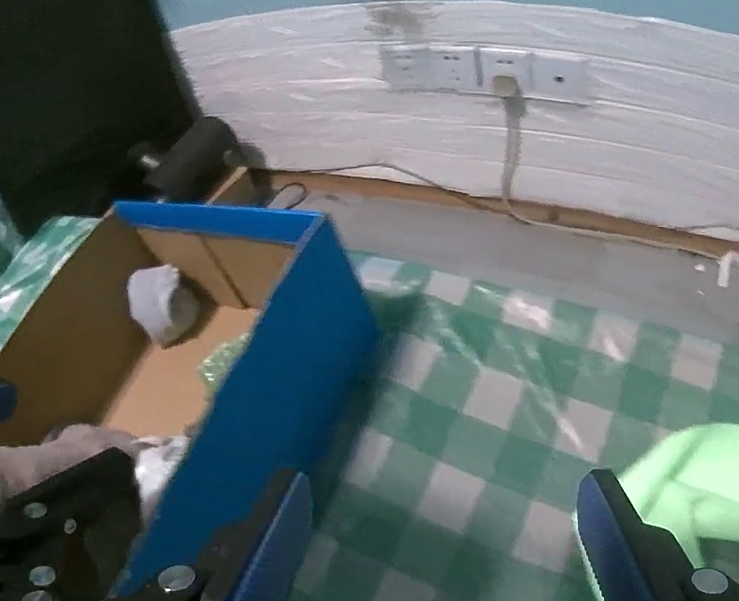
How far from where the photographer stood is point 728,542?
0.222 m

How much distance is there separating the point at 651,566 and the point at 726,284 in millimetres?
870

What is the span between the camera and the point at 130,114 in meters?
0.942

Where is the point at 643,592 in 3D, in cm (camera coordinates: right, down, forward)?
(4.3, 4.6, 6.4)

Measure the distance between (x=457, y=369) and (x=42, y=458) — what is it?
0.269 metres

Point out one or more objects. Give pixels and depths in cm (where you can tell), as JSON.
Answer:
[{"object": "light green folded cloth", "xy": [724, 485], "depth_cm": 23.7}, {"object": "black cabinet", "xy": [32, 17]}]

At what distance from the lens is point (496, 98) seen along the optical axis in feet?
2.561

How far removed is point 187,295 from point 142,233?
66mm

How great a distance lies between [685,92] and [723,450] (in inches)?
23.22

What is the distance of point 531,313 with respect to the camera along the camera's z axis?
330 millimetres

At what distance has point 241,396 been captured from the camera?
232 millimetres

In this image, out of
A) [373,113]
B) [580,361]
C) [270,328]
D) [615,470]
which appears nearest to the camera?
[270,328]

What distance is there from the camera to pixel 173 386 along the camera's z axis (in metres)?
0.389

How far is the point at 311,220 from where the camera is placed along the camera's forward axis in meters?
0.282

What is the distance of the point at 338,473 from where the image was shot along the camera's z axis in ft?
0.953

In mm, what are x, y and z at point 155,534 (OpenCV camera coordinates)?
(-92, 93, 185)

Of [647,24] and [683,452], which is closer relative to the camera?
[683,452]

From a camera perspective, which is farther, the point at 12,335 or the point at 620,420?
the point at 12,335
